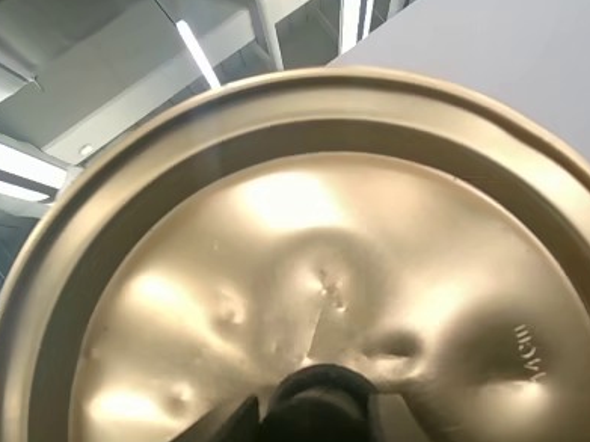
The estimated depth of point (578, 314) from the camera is 0.4 ft.
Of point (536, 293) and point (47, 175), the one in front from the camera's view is point (536, 293).
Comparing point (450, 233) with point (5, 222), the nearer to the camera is point (450, 233).
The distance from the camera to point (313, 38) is 9.5 ft.
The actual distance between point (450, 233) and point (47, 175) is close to 7.6 ft.
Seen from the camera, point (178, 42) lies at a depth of 8.4 ft.
